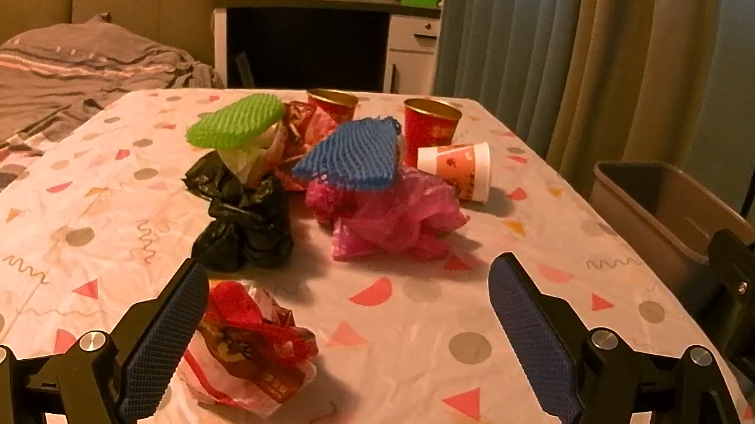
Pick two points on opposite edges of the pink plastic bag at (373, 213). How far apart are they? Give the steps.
True size ~ 13.6 cm
Edge pixels: (315, 214), (462, 212)
Size in the image = sqrt((462 - 315)**2 + (214 - 212)**2) = 147 px
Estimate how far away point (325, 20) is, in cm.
165.7
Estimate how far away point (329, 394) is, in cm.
20.9
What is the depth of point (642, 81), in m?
0.515
